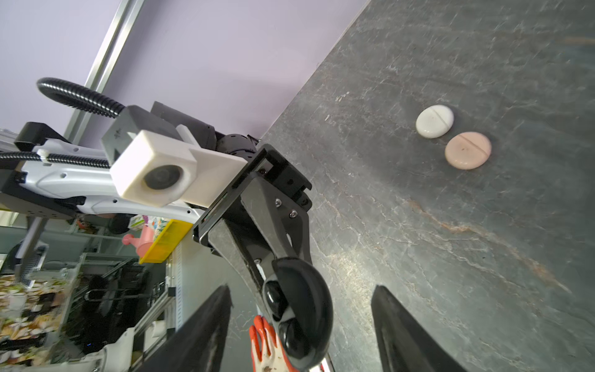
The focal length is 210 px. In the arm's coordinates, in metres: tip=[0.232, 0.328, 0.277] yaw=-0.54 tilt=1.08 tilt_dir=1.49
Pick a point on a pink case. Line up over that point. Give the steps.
Pink case: at (468, 150)
Where the gripper would land: (307, 297)
Offset right in the picture ~ 0.093 m
Offset up in the picture ~ 0.156 m
Picture right, in the arm's axes = (cos(yaw), sin(yaw)) = (cos(-0.54), sin(-0.54)) = (0.858, -0.514)
Picture up, in the arm's axes = (-sin(yaw), cos(yaw)) = (0.514, 0.858)
Move = offset right * picture right + offset up * picture up = 0.093 * (0.858, -0.514) + 0.156 * (0.514, 0.858) = (0.160, 0.086) m
Goal = tip + move = (0.232, 0.328) + (0.160, 0.086) = (0.392, 0.414) m
Length of the move = sqrt(0.160**2 + 0.086**2) = 0.182 m
Lined up before the move (within 0.02 m)? 0.182 >= 0.02, so no
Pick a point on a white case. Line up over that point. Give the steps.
White case: at (434, 121)
Where the gripper would land: (307, 297)
Offset right in the picture ~ 0.069 m
Offset up in the picture ~ 0.216 m
Picture right, in the arm's axes = (cos(yaw), sin(yaw)) = (cos(-0.54), sin(-0.54)) = (0.858, -0.514)
Picture up, in the arm's axes = (-sin(yaw), cos(yaw)) = (0.514, 0.858)
Move = offset right * picture right + offset up * picture up = 0.069 * (0.858, -0.514) + 0.216 * (0.514, 0.858) = (0.170, 0.150) m
Goal = tip + move = (0.232, 0.328) + (0.170, 0.150) = (0.402, 0.478) m
Length of the move = sqrt(0.170**2 + 0.150**2) = 0.227 m
Lined up before the move (within 0.02 m)? 0.227 >= 0.02, so no
